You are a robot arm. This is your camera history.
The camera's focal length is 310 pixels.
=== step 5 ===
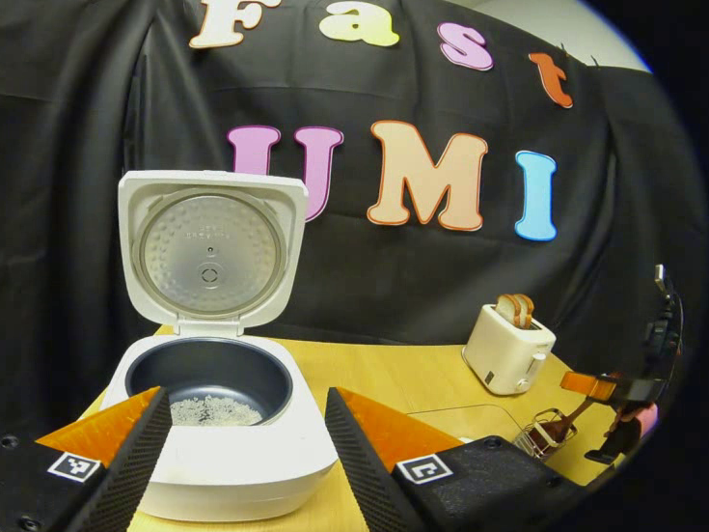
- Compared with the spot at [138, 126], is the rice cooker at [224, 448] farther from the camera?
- No
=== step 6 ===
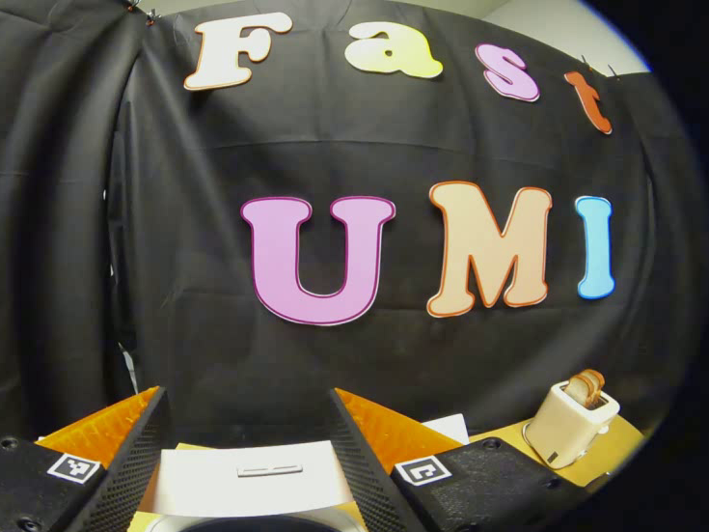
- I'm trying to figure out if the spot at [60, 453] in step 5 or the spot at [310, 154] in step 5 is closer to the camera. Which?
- The spot at [60, 453] in step 5
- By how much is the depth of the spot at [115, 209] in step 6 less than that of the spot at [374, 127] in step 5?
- 22 cm
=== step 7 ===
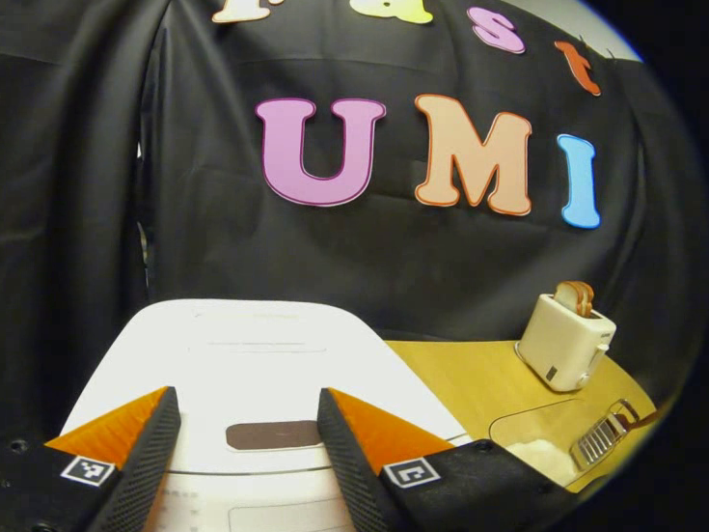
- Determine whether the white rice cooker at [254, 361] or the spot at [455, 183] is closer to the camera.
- The white rice cooker at [254, 361]
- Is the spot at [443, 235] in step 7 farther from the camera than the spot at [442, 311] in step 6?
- Yes
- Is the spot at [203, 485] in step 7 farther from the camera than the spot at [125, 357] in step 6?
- No
